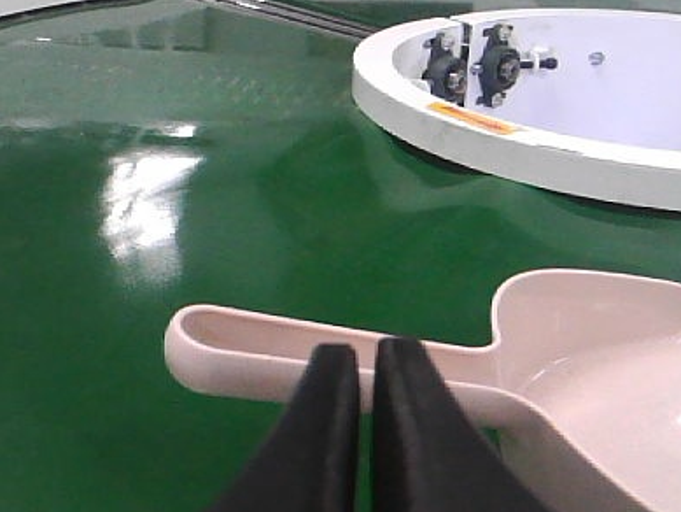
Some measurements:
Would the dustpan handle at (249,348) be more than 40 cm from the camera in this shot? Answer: no
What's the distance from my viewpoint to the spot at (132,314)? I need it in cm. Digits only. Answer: 46.3
